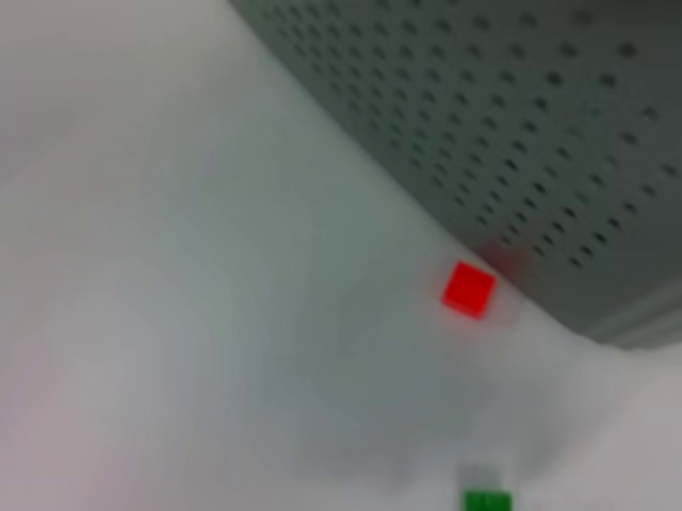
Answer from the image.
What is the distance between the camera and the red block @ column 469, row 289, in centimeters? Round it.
about 26 centimeters
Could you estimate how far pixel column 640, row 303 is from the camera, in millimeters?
about 181 millimeters
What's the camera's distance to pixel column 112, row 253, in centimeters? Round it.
about 27 centimeters
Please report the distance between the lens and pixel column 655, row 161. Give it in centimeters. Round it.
about 13 centimeters
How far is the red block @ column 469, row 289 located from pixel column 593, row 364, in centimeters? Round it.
about 6 centimeters
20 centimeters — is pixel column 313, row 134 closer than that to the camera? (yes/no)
no
